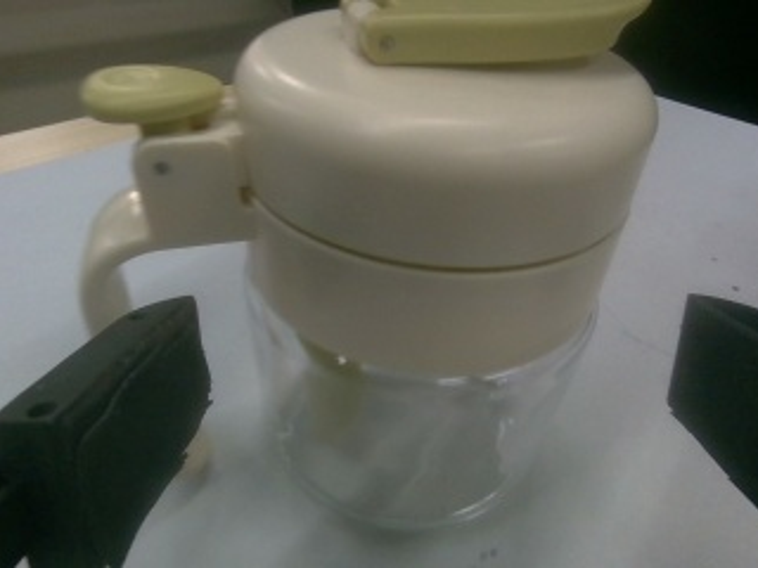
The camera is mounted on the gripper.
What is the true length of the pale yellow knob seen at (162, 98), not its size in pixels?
1.9 centimetres
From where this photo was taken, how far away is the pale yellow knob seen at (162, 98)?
7.6 centimetres
